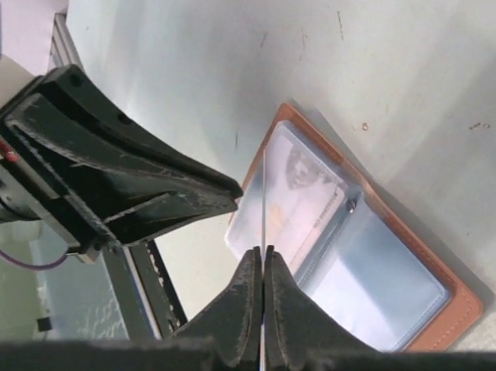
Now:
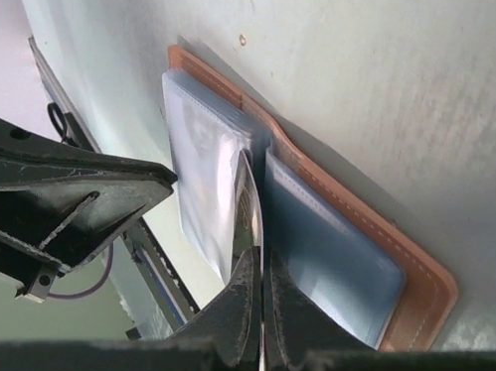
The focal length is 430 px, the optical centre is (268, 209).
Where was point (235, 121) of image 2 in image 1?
[336, 172]
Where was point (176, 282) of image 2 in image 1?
[161, 280]
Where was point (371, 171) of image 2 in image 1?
[442, 238]
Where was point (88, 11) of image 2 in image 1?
[183, 35]
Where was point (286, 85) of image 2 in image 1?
[393, 167]
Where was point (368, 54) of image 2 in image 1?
[469, 173]
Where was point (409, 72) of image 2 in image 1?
[493, 192]
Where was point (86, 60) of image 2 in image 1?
[150, 66]
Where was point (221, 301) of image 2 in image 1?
on the gripper
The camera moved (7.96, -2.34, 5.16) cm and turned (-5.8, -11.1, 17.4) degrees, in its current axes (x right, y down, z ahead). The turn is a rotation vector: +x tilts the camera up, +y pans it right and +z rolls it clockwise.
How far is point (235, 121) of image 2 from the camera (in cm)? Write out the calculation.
Same point in image 1: (336, 172)
Lens distortion: small
Corrected for the turn = (336, 172) rotated by (5.8, 11.1, -17.4) degrees = (404, 92)
Parallax in x = 404 - 235 = 169 px
Pixels from centre = 404 - 268 = 136 px
Depth = (focal length × move right - pixels from centre × move ahead) / parallax = (430 × 7.96 - 136 × 5.16) / 169 = (3422.8 - 701.76) / 169 = 2721.04 / 169 = 16.1 cm
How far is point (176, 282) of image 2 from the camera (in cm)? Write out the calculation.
Same point in image 1: (161, 280)
Lens distortion: small
Corrected for the turn = (161, 280) rotated by (5.8, 11.1, -17.4) degrees = (265, 250)
Parallax in x = 265 - 176 = 89 px
Pixels from centre = 265 - 268 = -3 px
Depth = (focal length × move right - pixels from centre × move ahead) / parallax = (430 × 7.96 - (-3) × 5.16) / 89 = (3422.8 - (-15.48)) / 89 = 3438.28 / 89 = 38.6 cm
